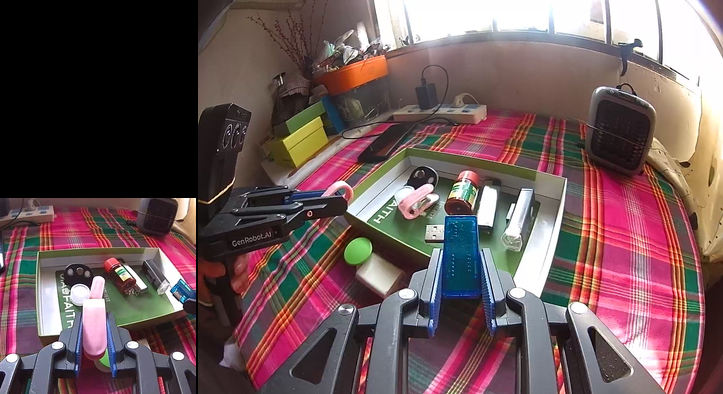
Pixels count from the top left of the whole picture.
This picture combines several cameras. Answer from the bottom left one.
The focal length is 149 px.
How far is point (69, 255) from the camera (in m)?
0.250
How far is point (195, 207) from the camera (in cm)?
49.0
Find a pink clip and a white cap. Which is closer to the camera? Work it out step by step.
Pink clip: at (94, 326), depth ~ 10.3 cm
White cap: at (80, 294), depth ~ 20.2 cm
Depths: 10.3 < 20.2
Closer: pink clip
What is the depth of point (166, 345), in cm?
18.1
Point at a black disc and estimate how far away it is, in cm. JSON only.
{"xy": [78, 273], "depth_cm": 22.2}
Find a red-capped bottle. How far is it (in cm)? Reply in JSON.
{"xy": [121, 276], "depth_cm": 22.3}
